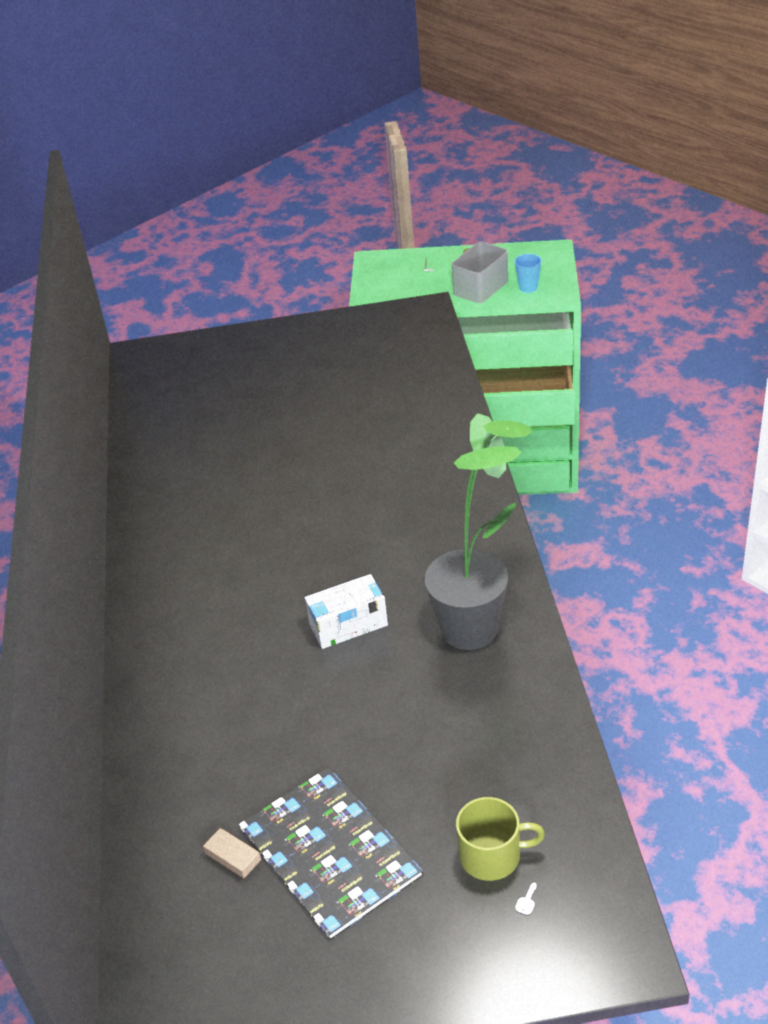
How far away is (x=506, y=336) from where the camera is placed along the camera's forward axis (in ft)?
10.45

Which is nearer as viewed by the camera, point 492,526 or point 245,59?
point 492,526

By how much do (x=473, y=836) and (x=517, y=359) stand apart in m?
1.50

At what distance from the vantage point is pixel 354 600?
2312mm

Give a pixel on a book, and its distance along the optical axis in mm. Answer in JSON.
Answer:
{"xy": [331, 852], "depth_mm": 2004}

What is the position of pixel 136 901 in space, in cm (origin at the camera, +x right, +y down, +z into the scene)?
(-36.6, 57.6, 198.2)

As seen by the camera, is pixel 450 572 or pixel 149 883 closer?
pixel 149 883

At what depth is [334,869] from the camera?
1.98m

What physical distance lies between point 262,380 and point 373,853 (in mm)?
1264

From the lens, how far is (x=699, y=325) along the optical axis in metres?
4.14

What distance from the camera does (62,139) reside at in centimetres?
454.0

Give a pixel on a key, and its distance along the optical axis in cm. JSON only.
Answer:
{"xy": [526, 902], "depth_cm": 192.3}

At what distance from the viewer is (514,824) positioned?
6.460 ft

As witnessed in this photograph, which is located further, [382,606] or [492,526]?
[382,606]

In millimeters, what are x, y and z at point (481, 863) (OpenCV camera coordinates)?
(141, 507, 1932)

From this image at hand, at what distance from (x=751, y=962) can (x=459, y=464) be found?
3.968 feet

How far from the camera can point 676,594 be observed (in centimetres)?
329.7

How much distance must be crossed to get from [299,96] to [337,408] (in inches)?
106.84

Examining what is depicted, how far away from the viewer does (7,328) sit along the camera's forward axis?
14.656ft
